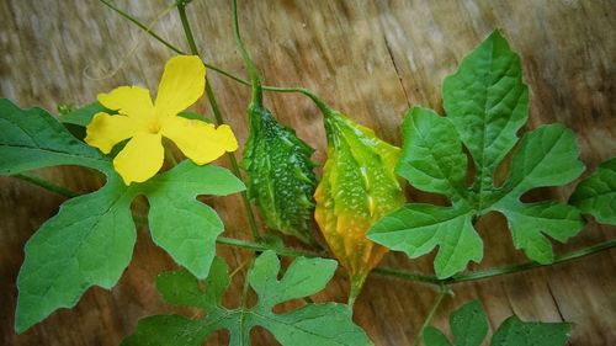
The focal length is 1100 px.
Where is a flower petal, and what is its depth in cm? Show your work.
Position in the image: (200, 138)
Opposite edges: (162, 128), (237, 148)
Size in pixels = √((237 − 162)² + (148 − 128)²) = 78 px
Real size ≈ 2.2 cm
Depth = focal length × real size ÷ size in pixels = 1100 × 2.2 ÷ 78 = 31.0 cm
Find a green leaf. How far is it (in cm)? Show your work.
Position in the image: (487, 143)
Opposite edges: (447, 276), (514, 54)
Size in pixels = √((514 − 447)² + (276 − 54)²) = 232 px
Real size ≈ 6.6 cm
Depth = focal length × real size ÷ size in pixels = 1100 × 6.6 ÷ 232 = 31.3 cm
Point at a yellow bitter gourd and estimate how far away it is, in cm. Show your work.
Position in the image: (356, 193)
Opposite edges: (354, 122), (354, 299)
Size in pixels = 299 − 122 = 177 px
Real size ≈ 5.1 cm
Depth = focal length × real size ÷ size in pixels = 1100 × 5.1 ÷ 177 = 31.7 cm
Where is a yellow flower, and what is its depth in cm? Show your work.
Position in the image: (158, 122)
Opposite edges: (88, 143), (228, 126)
Size in pixels = √((228 − 88)² + (143 − 126)²) = 141 px
Real size ≈ 4.0 cm
Depth = focal length × real size ÷ size in pixels = 1100 × 4.0 ÷ 141 = 31.2 cm
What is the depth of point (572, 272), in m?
0.328
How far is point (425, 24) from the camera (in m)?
0.324
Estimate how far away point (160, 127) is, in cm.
31.0
